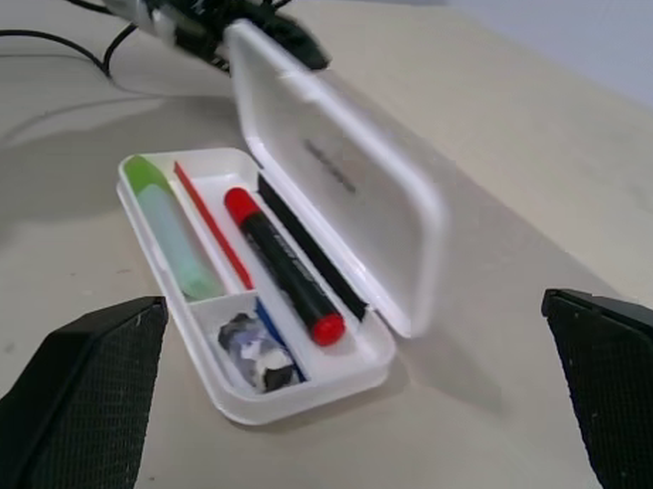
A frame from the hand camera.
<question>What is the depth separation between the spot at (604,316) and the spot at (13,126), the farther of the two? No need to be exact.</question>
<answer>310 millimeters.</answer>
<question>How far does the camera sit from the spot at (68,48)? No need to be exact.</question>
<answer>517 millimeters.</answer>
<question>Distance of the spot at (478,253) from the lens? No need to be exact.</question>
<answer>386 millimeters.</answer>
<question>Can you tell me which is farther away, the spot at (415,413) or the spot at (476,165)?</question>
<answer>The spot at (476,165).</answer>
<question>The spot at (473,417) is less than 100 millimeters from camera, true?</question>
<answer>Nope.</answer>
